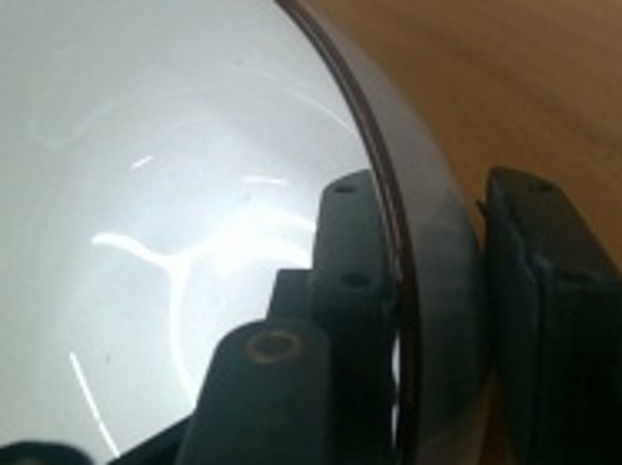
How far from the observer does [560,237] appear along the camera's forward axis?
0.08 meters

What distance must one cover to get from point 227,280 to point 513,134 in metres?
0.07

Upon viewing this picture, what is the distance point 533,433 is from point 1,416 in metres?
0.14

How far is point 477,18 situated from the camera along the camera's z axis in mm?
136

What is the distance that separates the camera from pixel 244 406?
6.4 cm

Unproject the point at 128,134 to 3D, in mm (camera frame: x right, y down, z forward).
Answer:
(-41, -22, 165)

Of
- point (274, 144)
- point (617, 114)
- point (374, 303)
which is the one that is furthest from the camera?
point (274, 144)

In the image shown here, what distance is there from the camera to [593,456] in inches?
2.97

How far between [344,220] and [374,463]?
0.098 ft

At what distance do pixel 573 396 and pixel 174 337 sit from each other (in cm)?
11.5

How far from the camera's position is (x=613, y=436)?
68 millimetres

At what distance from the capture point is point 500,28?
5.25 inches

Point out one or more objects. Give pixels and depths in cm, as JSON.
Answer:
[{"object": "bowl", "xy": [84, 267], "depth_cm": 17.9}]

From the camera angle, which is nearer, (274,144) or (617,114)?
(617,114)

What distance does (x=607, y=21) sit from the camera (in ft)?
0.40

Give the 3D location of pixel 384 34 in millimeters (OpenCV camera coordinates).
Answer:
(15, -41, 146)

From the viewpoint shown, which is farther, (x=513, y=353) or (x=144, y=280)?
(x=144, y=280)

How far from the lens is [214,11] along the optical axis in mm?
130
